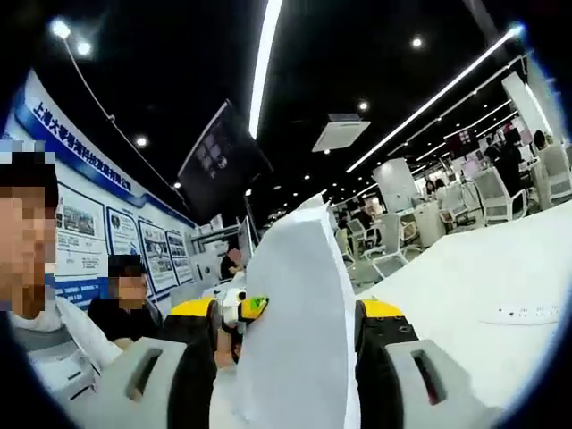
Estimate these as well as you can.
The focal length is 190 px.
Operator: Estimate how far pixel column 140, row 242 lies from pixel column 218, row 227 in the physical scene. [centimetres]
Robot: 282.3 cm
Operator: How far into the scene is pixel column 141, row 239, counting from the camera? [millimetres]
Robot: 2121 mm
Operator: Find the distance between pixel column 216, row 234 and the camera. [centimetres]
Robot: 495.6 cm
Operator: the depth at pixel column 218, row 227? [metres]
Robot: 4.883 m
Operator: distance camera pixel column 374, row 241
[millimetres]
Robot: 3900 mm
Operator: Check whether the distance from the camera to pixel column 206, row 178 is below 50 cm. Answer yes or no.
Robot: No
